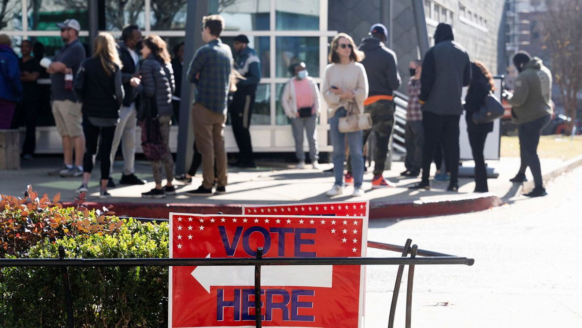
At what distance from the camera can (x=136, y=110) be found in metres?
9.39

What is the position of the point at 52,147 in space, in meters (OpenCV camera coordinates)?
(-4.02, -0.28, 13.23)

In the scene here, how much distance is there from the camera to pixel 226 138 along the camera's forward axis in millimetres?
13359

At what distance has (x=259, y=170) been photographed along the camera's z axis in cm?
1266

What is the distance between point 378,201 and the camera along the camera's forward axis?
9.03 meters

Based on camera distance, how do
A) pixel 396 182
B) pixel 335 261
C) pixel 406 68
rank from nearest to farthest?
pixel 335 261
pixel 396 182
pixel 406 68

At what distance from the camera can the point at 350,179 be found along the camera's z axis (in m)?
10.6

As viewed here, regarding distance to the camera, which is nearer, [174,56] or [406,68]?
[174,56]

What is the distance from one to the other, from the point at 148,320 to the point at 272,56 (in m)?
10.5

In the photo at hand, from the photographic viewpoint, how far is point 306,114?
12688 millimetres

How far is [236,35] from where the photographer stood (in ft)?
43.3

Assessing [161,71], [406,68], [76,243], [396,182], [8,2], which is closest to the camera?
[76,243]

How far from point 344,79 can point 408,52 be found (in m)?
15.0

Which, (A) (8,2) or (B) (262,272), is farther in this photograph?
(A) (8,2)

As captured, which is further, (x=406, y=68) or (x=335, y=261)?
(x=406, y=68)

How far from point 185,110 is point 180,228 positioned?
321 inches

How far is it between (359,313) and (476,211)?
6.87 meters

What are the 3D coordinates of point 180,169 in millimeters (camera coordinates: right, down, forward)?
(-1515, 73, 10750)

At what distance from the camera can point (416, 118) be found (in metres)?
12.0

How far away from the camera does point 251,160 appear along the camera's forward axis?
42.7 feet

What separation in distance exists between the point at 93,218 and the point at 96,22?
10045mm

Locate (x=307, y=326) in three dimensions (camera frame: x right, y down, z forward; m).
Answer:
(0.06, 0.61, 2.98)

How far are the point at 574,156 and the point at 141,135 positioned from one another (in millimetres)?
13242
